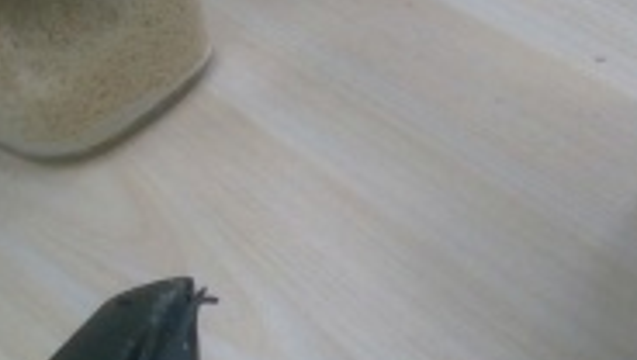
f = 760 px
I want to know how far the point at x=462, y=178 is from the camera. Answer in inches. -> 7.7
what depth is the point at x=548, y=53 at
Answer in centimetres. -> 22.9
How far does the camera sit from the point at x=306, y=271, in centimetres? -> 17.8
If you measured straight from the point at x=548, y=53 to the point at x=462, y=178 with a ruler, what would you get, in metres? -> 0.059
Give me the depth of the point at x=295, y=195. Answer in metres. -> 0.196
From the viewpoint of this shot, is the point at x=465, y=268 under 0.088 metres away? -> No
